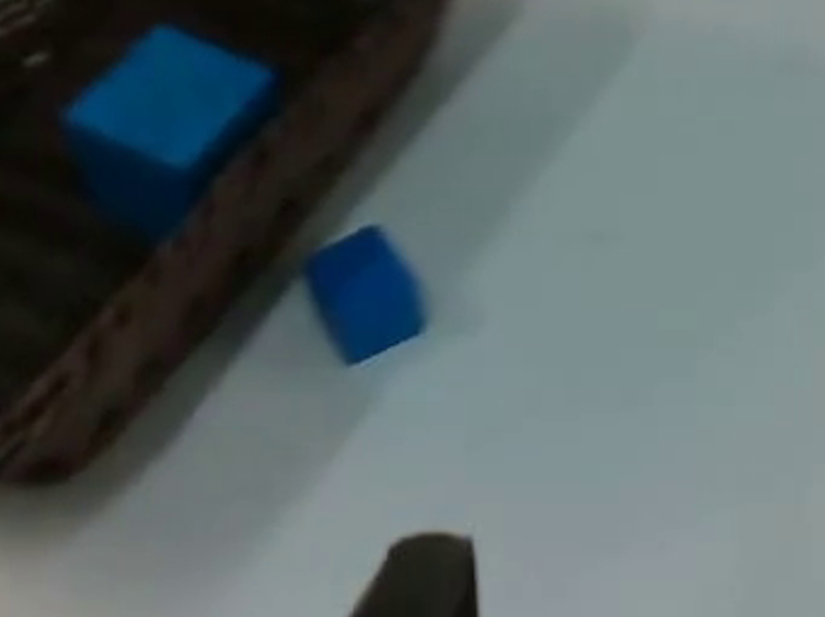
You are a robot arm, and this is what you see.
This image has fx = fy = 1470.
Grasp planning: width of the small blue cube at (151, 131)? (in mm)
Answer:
68 millimetres
